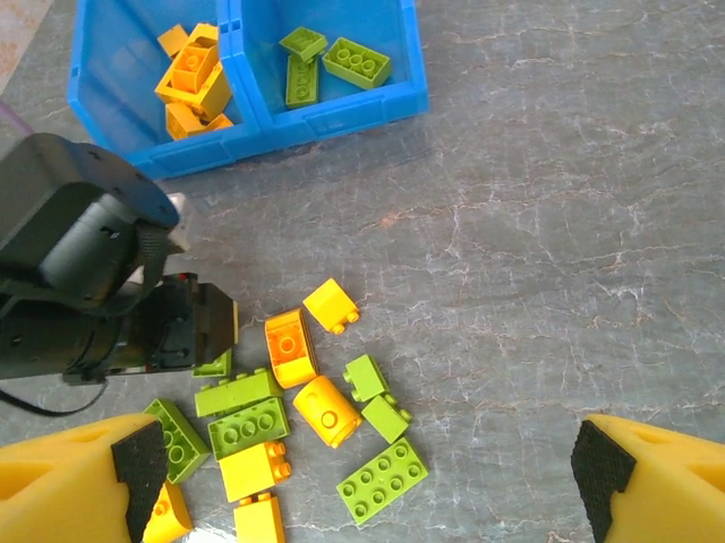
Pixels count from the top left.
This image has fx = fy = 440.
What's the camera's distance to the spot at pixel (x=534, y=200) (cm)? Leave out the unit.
39.0
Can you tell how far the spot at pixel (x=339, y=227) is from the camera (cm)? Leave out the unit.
41.7
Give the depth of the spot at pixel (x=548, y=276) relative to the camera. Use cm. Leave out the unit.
36.7
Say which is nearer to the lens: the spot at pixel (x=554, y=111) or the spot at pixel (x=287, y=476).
spot at pixel (x=287, y=476)
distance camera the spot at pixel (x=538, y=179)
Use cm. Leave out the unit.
39.6
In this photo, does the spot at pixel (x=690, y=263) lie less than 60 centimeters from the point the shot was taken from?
yes
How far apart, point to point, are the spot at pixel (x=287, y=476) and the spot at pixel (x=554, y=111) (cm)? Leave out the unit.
40.1
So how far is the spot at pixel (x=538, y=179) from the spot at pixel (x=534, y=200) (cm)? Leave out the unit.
2.2
